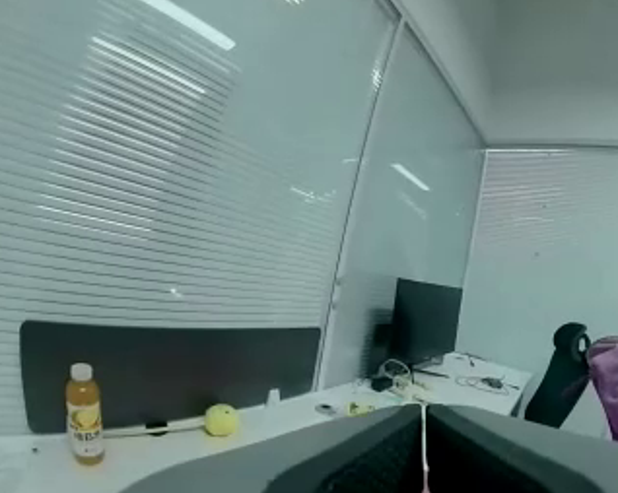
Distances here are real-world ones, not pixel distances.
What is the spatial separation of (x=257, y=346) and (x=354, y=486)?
802mm

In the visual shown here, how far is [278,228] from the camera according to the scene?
890 mm

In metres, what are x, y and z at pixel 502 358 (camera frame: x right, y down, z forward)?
(1.203, 0.744, 1.523)

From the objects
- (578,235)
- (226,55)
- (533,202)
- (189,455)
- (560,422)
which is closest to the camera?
(189,455)

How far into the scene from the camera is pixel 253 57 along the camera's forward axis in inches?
30.22

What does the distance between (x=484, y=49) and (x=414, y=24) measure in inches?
43.93

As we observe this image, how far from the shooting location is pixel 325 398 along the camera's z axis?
0.953 m

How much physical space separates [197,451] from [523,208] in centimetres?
209.1

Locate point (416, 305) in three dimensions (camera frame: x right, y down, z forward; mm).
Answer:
(434, 249, 1141)

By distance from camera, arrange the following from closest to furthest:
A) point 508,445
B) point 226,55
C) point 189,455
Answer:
point 508,445
point 189,455
point 226,55

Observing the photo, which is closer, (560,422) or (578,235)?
(560,422)

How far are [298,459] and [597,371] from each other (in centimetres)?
34.5

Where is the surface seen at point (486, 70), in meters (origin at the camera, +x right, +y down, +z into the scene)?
(1.243, -1.414, 1.790)

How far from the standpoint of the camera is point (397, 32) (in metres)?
1.093

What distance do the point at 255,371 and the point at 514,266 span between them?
5.495 feet

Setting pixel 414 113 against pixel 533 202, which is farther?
pixel 533 202

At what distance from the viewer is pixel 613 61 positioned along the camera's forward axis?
1.157 m

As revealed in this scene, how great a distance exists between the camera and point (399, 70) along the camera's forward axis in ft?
3.773

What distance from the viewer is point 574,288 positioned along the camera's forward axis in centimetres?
126.5

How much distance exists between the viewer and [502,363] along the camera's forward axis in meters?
1.514

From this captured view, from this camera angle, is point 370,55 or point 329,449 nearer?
point 329,449

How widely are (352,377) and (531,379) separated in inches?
48.19

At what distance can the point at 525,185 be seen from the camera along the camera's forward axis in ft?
5.300
